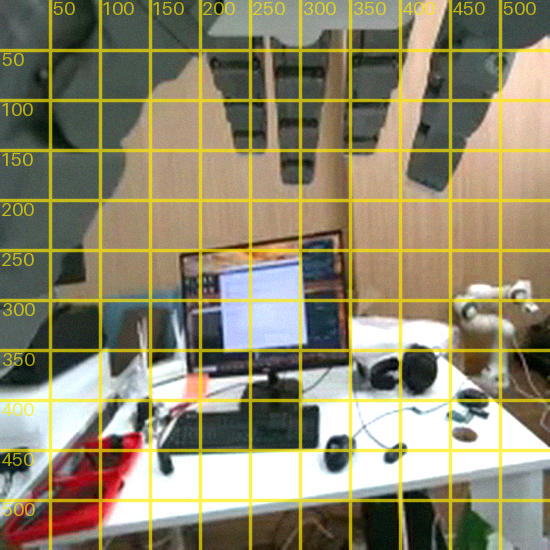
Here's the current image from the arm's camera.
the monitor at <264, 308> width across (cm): 51
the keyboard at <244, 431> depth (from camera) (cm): 94
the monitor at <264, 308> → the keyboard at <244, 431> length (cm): 29
